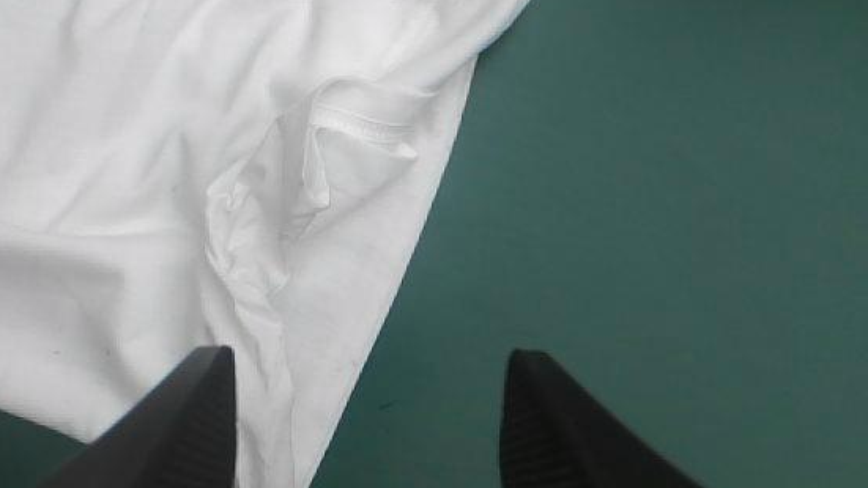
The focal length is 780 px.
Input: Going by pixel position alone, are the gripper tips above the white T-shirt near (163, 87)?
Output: No.
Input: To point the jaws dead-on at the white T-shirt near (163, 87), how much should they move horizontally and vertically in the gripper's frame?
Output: Left by 8.5 centimeters, up by 0.3 centimeters.
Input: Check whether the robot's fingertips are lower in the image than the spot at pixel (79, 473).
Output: No.
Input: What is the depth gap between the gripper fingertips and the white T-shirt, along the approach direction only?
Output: About 21.6 centimeters.
